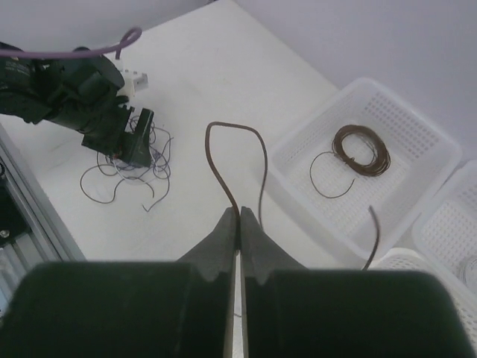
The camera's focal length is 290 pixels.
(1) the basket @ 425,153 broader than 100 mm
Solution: Yep
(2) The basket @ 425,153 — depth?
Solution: Approx. 637 mm
